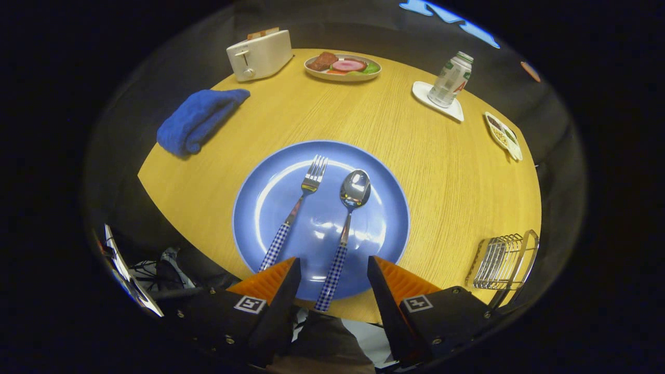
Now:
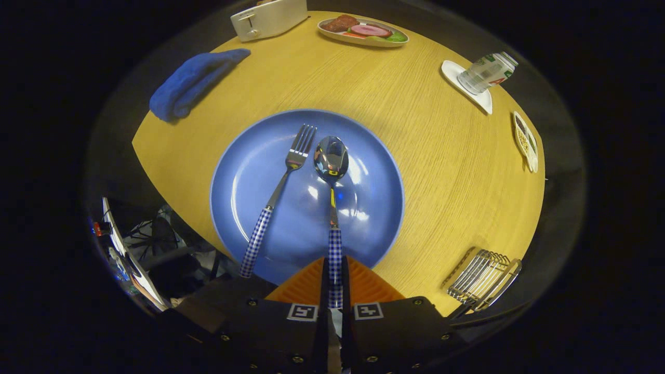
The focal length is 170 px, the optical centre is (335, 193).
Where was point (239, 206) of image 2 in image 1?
[261, 225]
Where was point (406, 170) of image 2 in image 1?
[401, 182]
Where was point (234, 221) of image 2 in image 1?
[256, 239]
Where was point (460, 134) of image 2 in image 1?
[440, 145]
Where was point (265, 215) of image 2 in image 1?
[284, 229]
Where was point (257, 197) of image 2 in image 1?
[277, 216]
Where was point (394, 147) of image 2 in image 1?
[386, 165]
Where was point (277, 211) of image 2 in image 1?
[295, 225]
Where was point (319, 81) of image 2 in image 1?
[316, 120]
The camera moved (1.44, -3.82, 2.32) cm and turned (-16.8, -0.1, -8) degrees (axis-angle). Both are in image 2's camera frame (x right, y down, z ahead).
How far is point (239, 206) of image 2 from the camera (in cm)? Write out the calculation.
Same point in image 1: (261, 225)
Lens distortion: too large to triangulate
Depth by eye ≈ 17.3 cm
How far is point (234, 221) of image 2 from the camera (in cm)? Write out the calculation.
Same point in image 1: (256, 239)
Lens distortion: too large to triangulate
Depth by eye ≈ 17.0 cm
